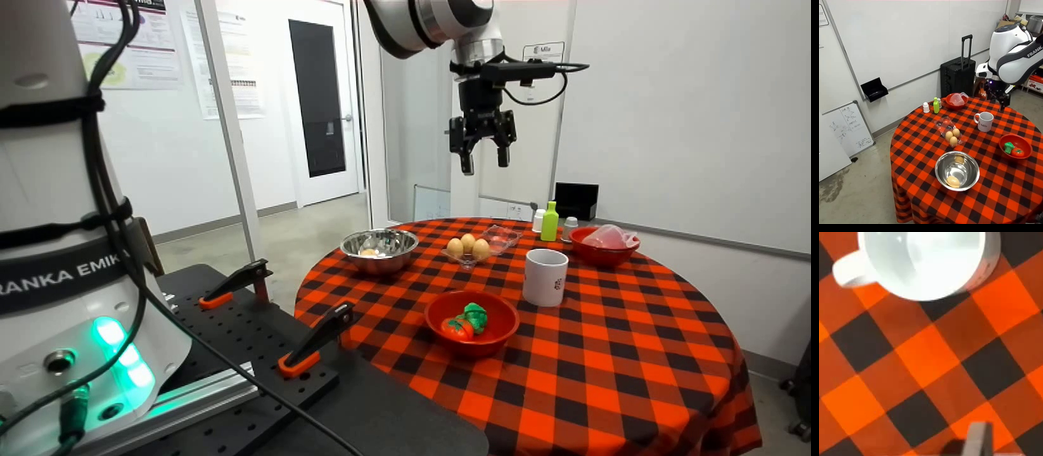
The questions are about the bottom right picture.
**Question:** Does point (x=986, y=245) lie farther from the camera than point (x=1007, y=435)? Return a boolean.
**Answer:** false

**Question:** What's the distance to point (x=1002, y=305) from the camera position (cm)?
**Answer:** 42.7 cm

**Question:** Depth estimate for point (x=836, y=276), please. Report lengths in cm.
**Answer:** 39.8 cm

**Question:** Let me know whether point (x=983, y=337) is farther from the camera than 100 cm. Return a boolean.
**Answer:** false

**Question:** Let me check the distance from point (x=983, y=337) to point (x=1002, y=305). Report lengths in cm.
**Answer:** 3.1 cm

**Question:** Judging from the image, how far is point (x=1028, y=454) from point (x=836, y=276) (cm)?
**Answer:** 20.8 cm

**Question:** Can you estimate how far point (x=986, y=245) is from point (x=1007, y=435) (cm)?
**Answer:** 16.9 cm

